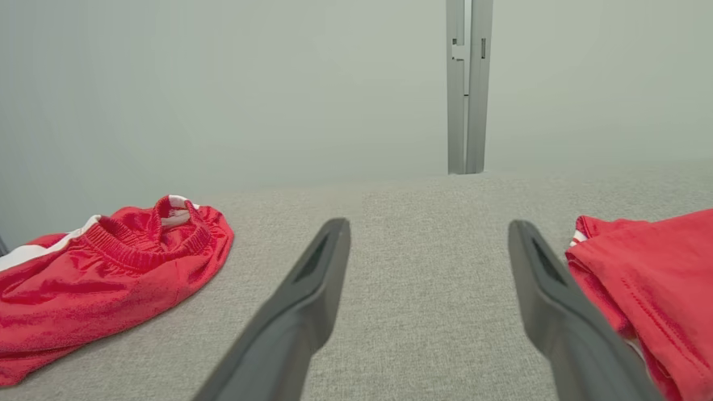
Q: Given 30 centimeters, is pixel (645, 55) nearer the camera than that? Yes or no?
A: no
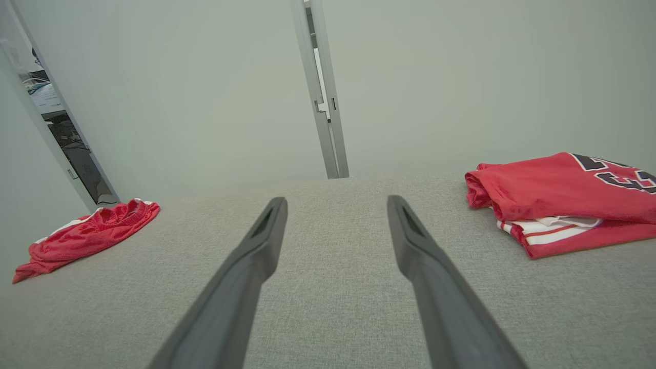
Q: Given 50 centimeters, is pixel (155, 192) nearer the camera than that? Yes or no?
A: no
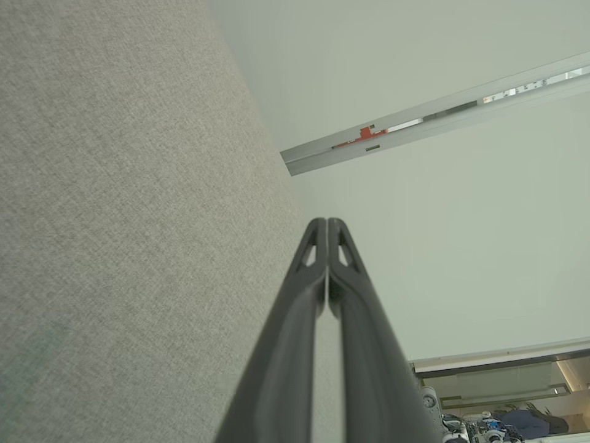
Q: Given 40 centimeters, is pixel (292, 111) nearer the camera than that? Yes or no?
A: no
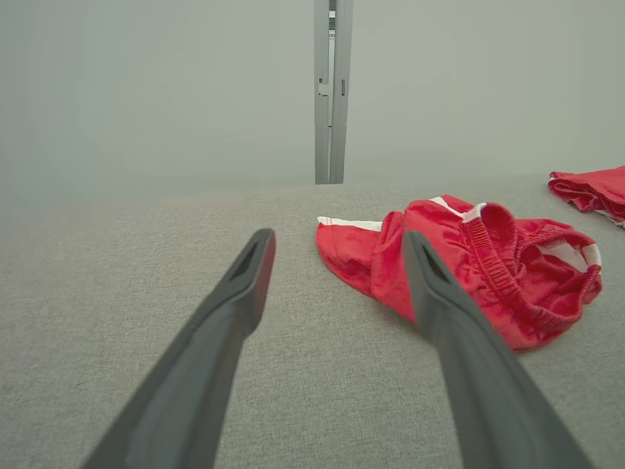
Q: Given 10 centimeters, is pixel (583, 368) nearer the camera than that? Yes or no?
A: no
